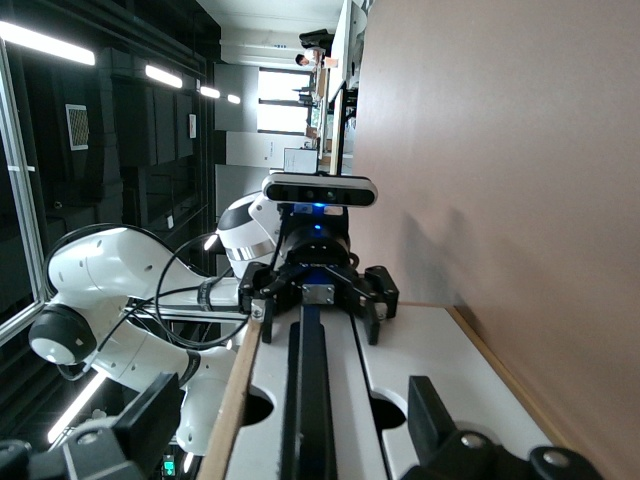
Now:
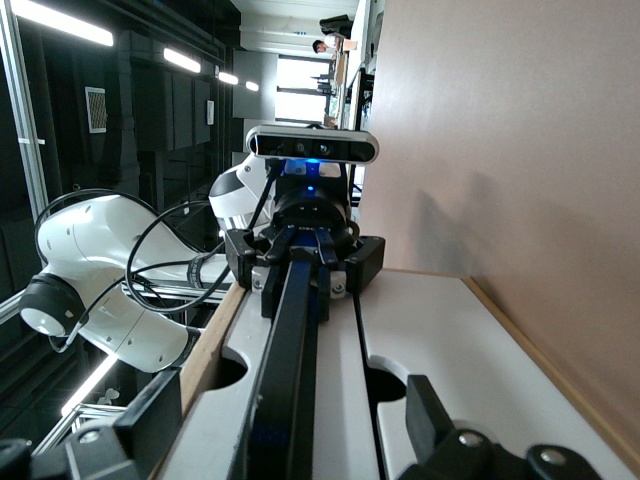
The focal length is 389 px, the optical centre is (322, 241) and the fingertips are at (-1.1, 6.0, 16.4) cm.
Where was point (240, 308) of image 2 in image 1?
[258, 347]
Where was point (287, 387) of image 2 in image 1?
[318, 426]
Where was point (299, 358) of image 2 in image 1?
[323, 397]
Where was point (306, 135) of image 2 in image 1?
[315, 184]
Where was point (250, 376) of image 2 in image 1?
[278, 411]
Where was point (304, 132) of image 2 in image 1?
[313, 180]
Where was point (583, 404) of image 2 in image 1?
[549, 424]
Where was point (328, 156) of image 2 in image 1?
[334, 201]
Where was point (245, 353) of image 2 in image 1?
[269, 390]
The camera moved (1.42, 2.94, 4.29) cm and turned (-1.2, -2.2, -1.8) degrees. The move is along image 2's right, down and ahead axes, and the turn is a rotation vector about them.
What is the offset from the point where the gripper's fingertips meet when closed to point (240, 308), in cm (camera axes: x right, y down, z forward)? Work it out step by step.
Same point in image 1: (258, 347)
Lens distortion: small
With the camera's turn undone = (258, 347) rotated by (1.2, 2.2, 1.8) degrees = (270, 336)
Parallax in x = 270 - 240 = 30 px
Pixels from centre = 270 - 322 = -52 px
Depth = (focal length × move right - pixels from centre × move ahead) / parallax = (389 × 1.42 - (-52) × 4.29) / 30 = (552.38 - (-223.08)) / 30 = 775.46 / 30 = 25.8 cm
Right of the camera = (x - centre x) × depth / focal length = (240 - 322) × 25.8 / 389 = -5.4 cm
Down from the camera = (y - centre y) × depth / focal length = (308 - 241) × 25.8 / 389 = 4.4 cm
From the fingertips = (right, down, depth) - fingertips = (-5.4, 4.4, 25.8) - (-1.1, 6.0, 16.4) = (-4.3, -1.6, 9.4) cm
If I closed now, would that point be between the fingertips? no
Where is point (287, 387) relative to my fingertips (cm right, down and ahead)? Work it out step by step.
Same point in image 1: (318, 426)
Lens distortion: small
With the camera's turn undone = (318, 426) rotated by (1.2, 2.2, 1.8) degrees = (327, 416)
Parallax in x = 327 - 287 = 40 px
Pixels from centre = 327 - 322 = 5 px
Depth = (focal length × move right - pixels from centre × move ahead) / parallax = (389 × 1.42 - 5 × 4.29) / 40 = (552.38 - 21.45) / 40 = 530.93 / 40 = 13.3 cm
Right of the camera = (x - centre x) × depth / focal length = (287 - 322) × 13.3 / 389 = -1.2 cm
Down from the camera = (y - centre y) × depth / focal length = (387 - 241) × 13.3 / 389 = 5.0 cm
From the fingertips = (right, down, depth) - fingertips = (-1.2, 5.0, 13.3) - (-1.1, 6.0, 16.4) = (-0.1, -1.0, -3.1) cm
If I closed now, would that point be between the fingertips? maybe
